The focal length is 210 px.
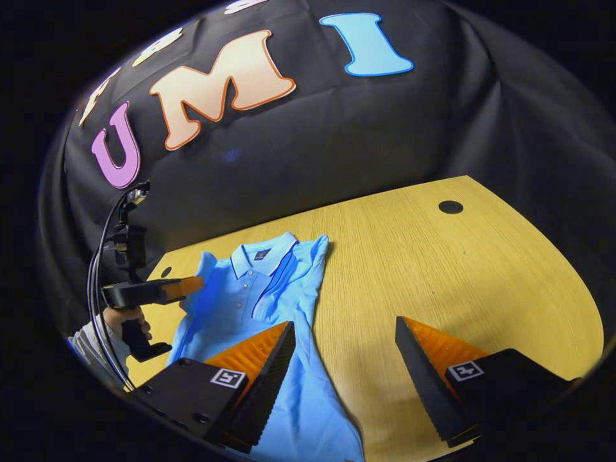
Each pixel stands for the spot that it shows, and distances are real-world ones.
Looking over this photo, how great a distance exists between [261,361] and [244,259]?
379mm

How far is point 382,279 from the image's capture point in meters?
0.286

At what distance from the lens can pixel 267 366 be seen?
82 mm

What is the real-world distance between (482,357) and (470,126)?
24.90 inches

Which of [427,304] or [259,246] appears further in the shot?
[259,246]

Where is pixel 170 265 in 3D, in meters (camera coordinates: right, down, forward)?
(-0.490, 0.130, 0.591)

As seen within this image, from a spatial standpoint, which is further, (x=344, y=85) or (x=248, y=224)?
(x=248, y=224)

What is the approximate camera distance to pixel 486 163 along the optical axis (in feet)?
1.389

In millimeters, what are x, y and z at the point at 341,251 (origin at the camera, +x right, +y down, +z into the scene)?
(62, 42, 373)

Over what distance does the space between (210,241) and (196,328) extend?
0.363m

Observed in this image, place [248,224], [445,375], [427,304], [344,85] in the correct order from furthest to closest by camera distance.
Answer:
[248,224], [344,85], [427,304], [445,375]

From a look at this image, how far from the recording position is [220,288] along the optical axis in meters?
0.397

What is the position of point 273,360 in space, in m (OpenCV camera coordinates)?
(-0.022, 0.078, 0.089)

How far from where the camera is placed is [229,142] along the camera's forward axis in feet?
1.392

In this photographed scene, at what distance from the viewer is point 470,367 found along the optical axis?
0.158 ft

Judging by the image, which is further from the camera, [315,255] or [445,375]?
[315,255]

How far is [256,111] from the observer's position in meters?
0.378

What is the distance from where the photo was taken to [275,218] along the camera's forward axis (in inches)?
22.45

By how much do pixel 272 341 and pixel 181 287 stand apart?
0.234 meters

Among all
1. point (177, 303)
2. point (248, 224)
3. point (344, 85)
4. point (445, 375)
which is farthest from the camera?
point (248, 224)

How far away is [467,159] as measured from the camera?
1.414 feet

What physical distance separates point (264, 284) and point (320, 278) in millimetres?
112

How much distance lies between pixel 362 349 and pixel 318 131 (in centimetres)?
46.8
